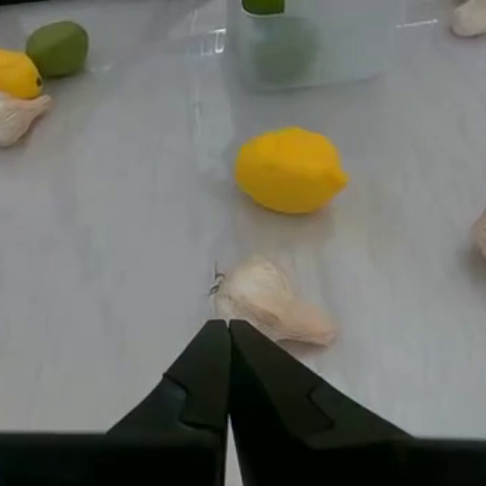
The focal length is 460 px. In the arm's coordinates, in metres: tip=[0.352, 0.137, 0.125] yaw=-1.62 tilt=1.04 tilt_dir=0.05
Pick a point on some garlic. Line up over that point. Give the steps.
Garlic: at (277, 305)
Going straight down, the gripper lands at: (259, 471)
Error right in the image ~ 0.017 m
Error up in the image ~ 0.067 m
Image right, in the arm's axes = (cos(yaw), sin(yaw)) = (cos(-1.62), sin(-1.62)) = (-0.049, -0.999)
Image up, in the arm's axes = (-sin(yaw), cos(yaw)) = (0.999, -0.049)
Move = error right * image right + error up * image up = 0.017 * (-0.049, -0.999) + 0.067 * (0.999, -0.049) = (0.066, -0.020) m
Target = tip + move = (0.352, 0.137) + (0.066, -0.020) = (0.418, 0.117) m
Length of the move = sqrt(0.066**2 + (-0.020)**2) = 0.069 m
Lined up before moving (within 0.02 m)? 0.069 >= 0.02, so no
